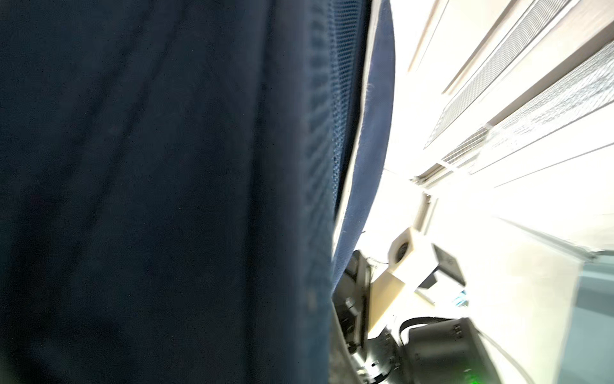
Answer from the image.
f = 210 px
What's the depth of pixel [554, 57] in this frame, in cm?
26.4 centimetres.

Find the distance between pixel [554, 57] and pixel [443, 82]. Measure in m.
0.137 metres.

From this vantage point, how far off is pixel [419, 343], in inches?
8.1 inches.

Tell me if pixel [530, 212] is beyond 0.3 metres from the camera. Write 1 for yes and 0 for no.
1

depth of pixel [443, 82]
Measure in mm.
385 millimetres.

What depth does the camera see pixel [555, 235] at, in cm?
68.5 centimetres.

